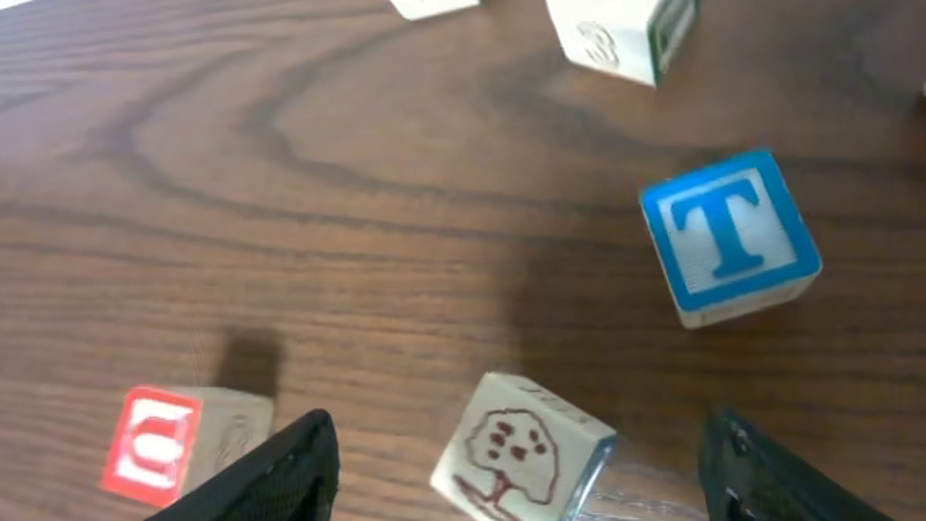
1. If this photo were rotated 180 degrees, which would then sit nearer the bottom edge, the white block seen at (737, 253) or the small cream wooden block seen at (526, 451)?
the white block
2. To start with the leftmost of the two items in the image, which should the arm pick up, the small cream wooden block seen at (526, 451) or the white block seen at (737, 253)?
the small cream wooden block
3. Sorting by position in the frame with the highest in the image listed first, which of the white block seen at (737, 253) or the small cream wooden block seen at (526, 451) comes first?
the white block
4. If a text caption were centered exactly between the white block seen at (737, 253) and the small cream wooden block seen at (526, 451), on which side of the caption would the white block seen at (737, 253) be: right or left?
right
